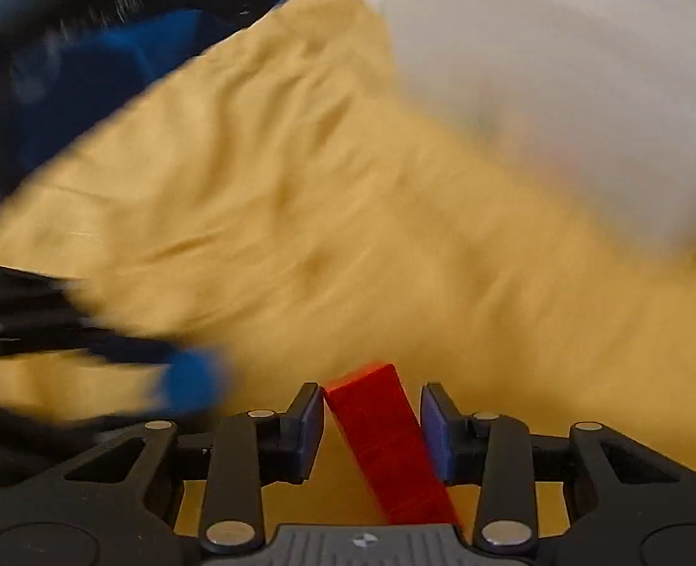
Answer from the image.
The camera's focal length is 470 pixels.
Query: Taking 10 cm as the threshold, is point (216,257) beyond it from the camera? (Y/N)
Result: Y
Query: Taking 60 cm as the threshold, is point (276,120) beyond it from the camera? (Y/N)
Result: N
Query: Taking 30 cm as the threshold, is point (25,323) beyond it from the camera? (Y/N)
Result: N
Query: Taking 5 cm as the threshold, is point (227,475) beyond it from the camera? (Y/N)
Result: Y
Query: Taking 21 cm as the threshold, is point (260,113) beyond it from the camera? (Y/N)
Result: Y
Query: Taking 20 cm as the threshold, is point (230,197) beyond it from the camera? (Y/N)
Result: Y
